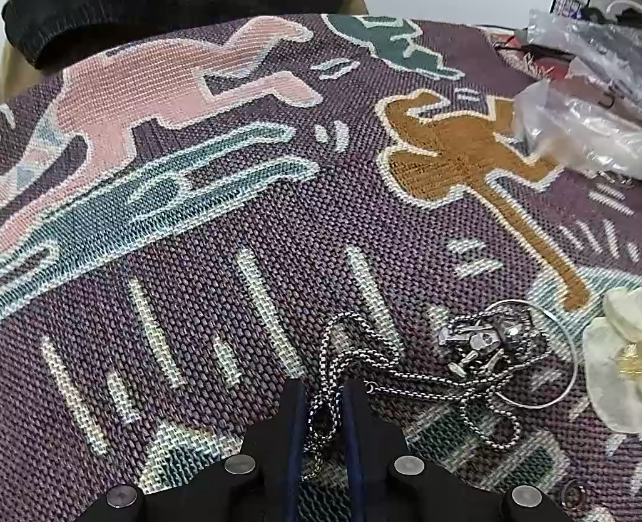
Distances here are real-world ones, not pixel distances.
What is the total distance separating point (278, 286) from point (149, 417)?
0.234ft

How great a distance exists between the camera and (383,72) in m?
0.281

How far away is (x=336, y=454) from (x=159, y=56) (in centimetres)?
28.1

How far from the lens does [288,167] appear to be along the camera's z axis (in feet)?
0.653

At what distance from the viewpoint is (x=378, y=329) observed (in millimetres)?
144

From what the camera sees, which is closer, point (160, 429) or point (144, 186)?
point (160, 429)

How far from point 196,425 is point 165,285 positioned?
2.41 inches

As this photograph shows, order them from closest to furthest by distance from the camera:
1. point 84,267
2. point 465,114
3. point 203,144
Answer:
point 84,267 → point 203,144 → point 465,114

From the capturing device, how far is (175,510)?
64mm

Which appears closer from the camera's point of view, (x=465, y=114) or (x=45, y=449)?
(x=45, y=449)

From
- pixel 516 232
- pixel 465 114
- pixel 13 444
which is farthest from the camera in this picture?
pixel 465 114

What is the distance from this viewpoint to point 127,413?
0.117m

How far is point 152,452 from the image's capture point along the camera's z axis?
109mm

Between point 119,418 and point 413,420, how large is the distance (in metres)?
0.105

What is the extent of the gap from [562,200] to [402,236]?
0.119 meters

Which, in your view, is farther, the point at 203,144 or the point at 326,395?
the point at 203,144

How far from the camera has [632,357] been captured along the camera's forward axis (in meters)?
0.137

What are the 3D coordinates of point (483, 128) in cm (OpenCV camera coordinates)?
(11.3, -9.4, 24.2)

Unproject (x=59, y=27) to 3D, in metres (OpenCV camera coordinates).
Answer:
(-0.283, -0.263, 0.292)

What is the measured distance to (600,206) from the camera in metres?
0.205

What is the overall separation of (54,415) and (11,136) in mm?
221

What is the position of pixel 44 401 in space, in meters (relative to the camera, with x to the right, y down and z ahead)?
(-0.109, 0.052, 0.115)

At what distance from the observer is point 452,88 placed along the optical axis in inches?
11.07
